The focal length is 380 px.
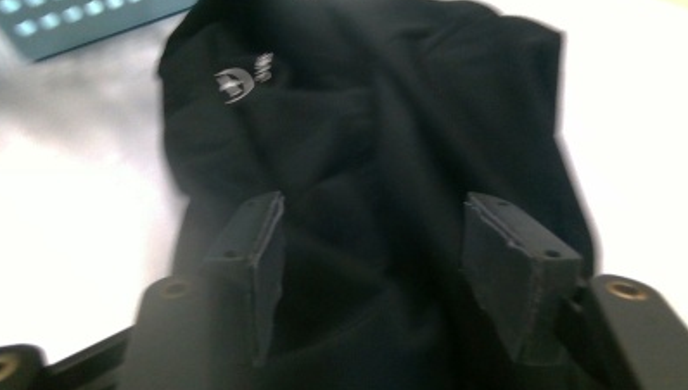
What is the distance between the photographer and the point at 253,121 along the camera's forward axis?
0.613ft

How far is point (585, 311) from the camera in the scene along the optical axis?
63 mm

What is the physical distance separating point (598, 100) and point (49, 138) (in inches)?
12.76

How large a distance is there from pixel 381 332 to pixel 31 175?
0.211m

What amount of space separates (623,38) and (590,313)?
278mm

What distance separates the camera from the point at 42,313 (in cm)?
15.4

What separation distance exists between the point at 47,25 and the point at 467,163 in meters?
0.289

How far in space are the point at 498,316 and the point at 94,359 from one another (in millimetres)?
77

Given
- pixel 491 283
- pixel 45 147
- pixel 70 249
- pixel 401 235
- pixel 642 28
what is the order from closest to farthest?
1. pixel 491 283
2. pixel 401 235
3. pixel 70 249
4. pixel 45 147
5. pixel 642 28

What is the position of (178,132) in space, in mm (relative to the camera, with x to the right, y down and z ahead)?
(-84, -32, 190)

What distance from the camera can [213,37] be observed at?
0.232m

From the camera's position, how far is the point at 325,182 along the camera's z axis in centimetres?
16.5

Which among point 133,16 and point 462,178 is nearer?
point 462,178

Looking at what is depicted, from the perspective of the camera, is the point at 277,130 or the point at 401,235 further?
the point at 277,130

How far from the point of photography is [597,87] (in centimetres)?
22.7

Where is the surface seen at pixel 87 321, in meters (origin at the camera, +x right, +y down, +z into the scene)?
(-0.104, 0.052, 0.150)

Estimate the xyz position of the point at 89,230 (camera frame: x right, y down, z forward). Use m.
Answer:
(-0.122, 0.017, 0.178)

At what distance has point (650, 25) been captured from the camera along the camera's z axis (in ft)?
0.878

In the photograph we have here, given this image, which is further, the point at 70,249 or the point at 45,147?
the point at 45,147

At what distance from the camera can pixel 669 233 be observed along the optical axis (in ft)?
0.535

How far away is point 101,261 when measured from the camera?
0.167 metres

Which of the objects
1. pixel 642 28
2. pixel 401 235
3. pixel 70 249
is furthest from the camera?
pixel 642 28

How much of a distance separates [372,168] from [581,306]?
11.4 cm
